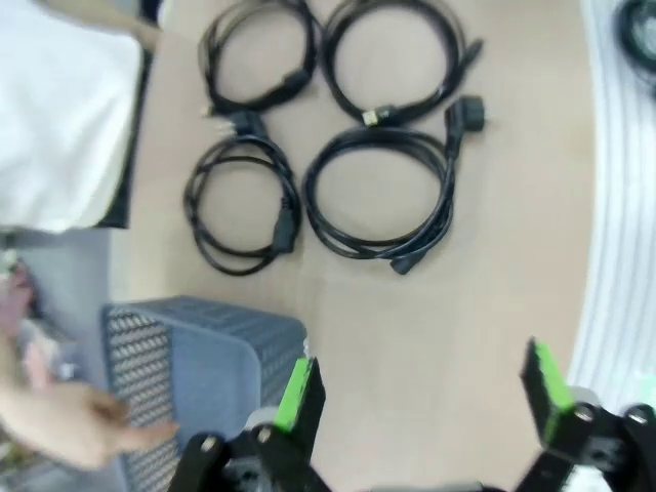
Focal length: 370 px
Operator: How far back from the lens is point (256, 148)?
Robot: Point (256, 148) sits about 42.7 cm away.
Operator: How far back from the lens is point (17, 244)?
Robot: Point (17, 244) sits about 223.8 cm away.
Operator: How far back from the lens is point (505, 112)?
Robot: Point (505, 112) sits about 33.8 cm away.
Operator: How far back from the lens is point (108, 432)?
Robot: Point (108, 432) sits about 24.2 cm away.
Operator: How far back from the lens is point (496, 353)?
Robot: Point (496, 353) sits about 35.1 cm away.
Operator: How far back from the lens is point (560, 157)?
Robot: Point (560, 157) sits about 32.2 cm away.
